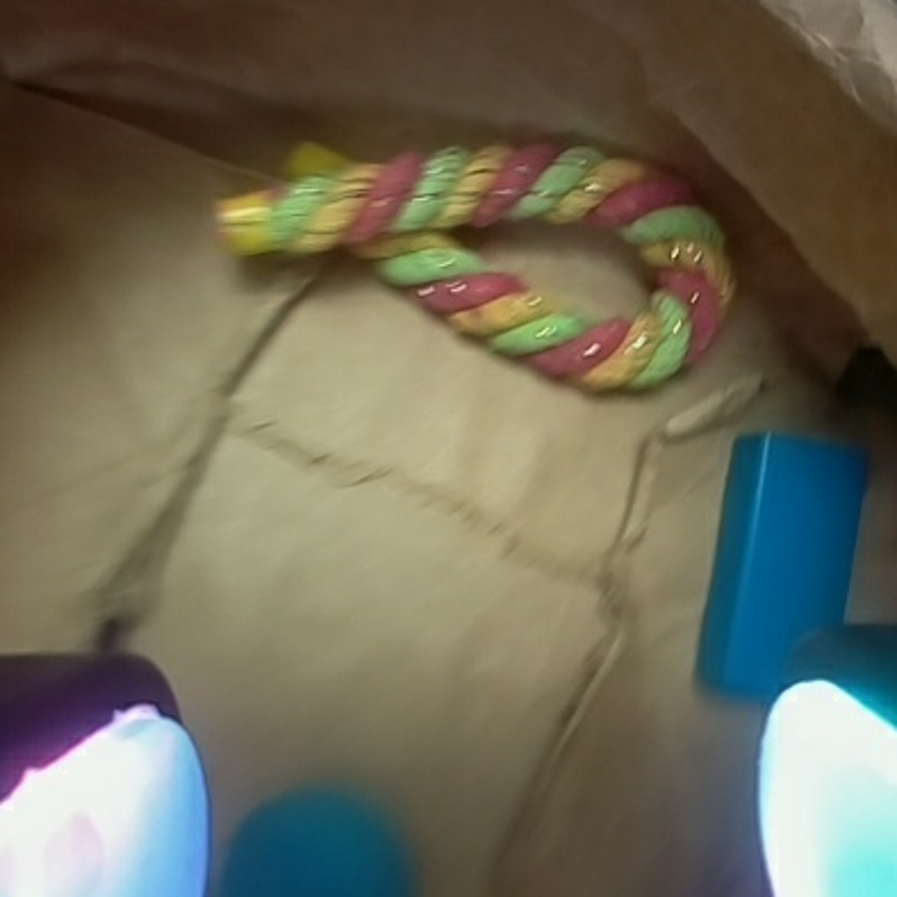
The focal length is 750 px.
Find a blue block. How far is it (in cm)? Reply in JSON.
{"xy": [793, 490], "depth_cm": 18.2}
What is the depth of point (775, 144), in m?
0.141
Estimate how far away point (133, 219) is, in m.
0.186
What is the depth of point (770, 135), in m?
0.140
